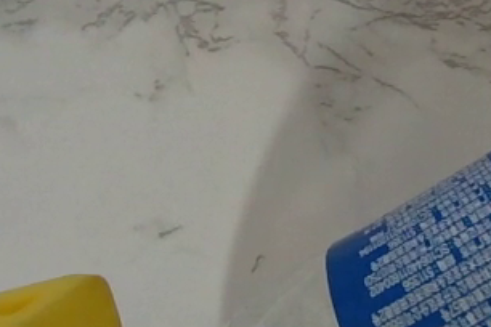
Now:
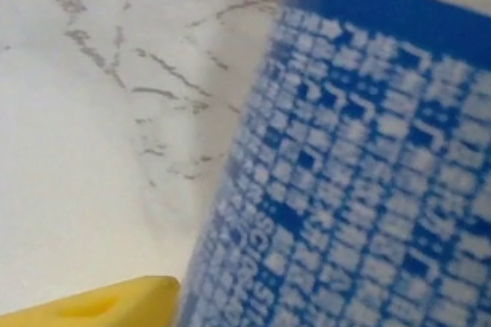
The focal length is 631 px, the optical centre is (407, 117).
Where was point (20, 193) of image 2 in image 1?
[242, 128]
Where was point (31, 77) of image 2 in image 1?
[252, 59]
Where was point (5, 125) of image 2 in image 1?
[235, 88]
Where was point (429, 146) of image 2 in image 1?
moved
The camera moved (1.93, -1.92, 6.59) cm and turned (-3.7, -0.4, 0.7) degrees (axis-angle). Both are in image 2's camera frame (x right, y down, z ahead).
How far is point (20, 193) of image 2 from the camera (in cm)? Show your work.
Match in image 1: (242, 128)
Lens distortion: small
Without the rotation = (242, 128) rotated by (3.7, 0.4, -0.7) degrees = (246, 89)
Disparity in x = 246 - 20 = 226 px
Pixels from centre = 246 - 407 = -161 px
Depth = (focal length * move right - pixels from centre * move ahead) / disparity = (631 * 1.93 - (-161) * 6.59) / 226 = (1217.83 - (-1060.99)) / 226 = 2278.82 / 226 = 10.1 cm
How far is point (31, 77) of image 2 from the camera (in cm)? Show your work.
Match in image 1: (252, 59)
Lens distortion: small
Without the rotation = (252, 59) rotated by (3.7, 0.4, -0.7) degrees = (254, 20)
Disparity in x = 254 - 31 = 223 px
Pixels from centre = 254 - 407 = -153 px
Depth = (focal length * move right - pixels from centre * move ahead) / disparity = (631 * 1.93 - (-153) * 6.59) / 223 = (1217.83 - (-1008.27)) / 223 = 2226.1 / 223 = 10.0 cm
